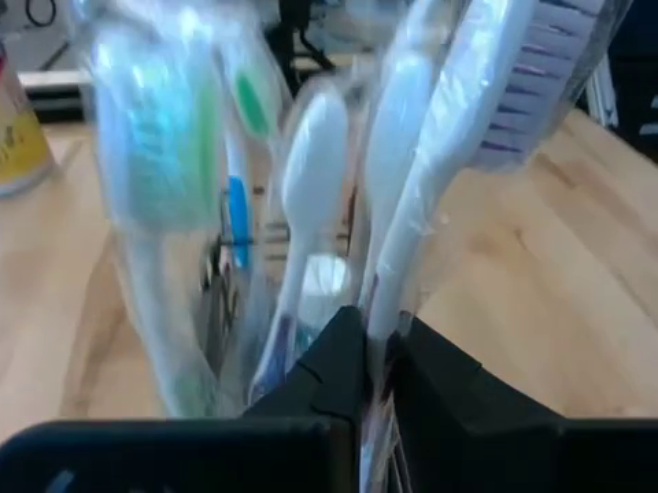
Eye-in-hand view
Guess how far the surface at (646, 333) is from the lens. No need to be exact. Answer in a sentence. The surface at (646, 333) appears at a camera distance of 0.28 m.
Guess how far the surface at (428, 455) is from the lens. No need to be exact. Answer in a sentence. The surface at (428, 455) appears at a camera distance of 0.07 m.
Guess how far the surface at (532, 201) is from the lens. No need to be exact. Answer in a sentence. The surface at (532, 201) appears at a camera distance of 0.40 m.
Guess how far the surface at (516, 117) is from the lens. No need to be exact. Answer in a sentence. The surface at (516, 117) appears at a camera distance of 0.07 m.
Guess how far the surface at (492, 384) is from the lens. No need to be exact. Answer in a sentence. The surface at (492, 384) appears at a camera distance of 0.07 m.
